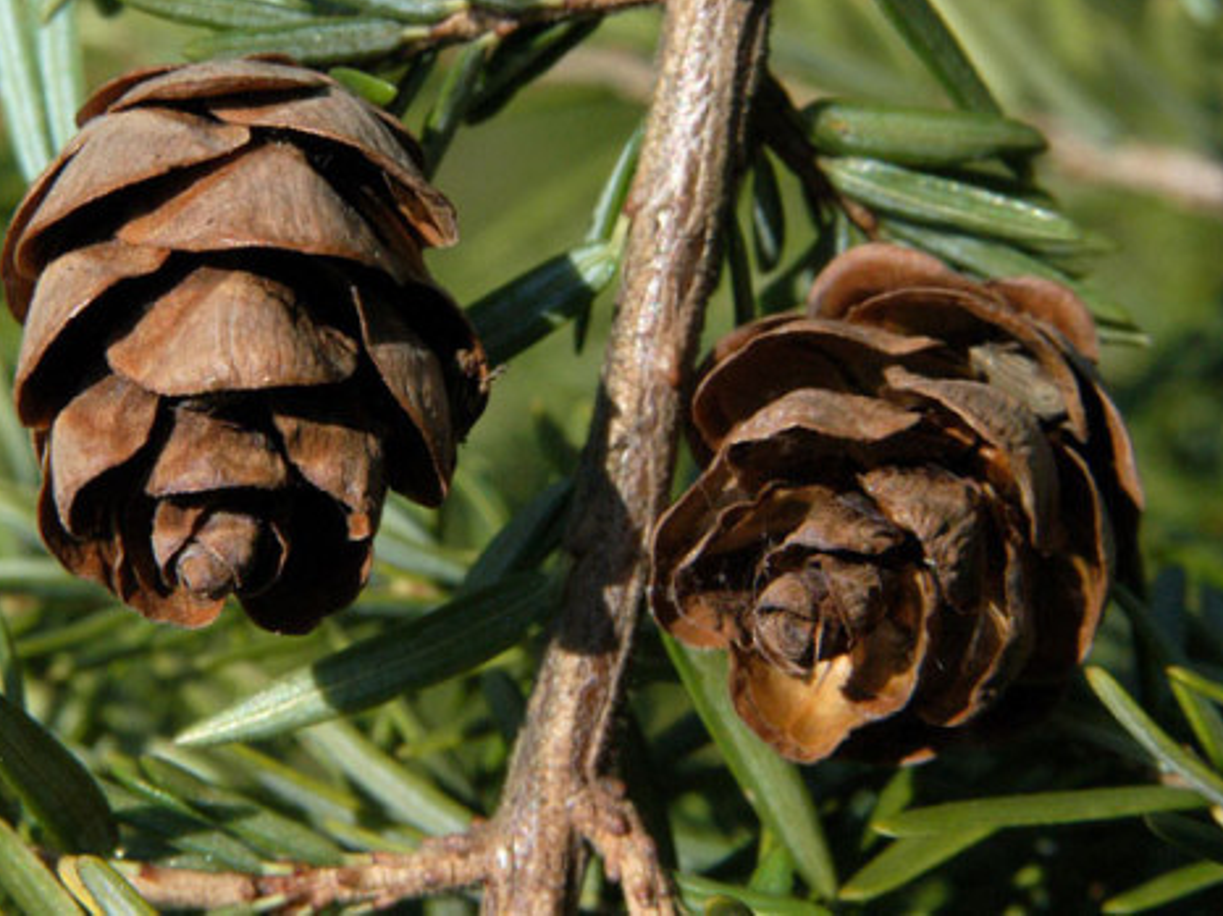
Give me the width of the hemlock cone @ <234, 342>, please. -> approx. 0.015 m
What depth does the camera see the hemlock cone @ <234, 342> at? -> approx. 0.076 m
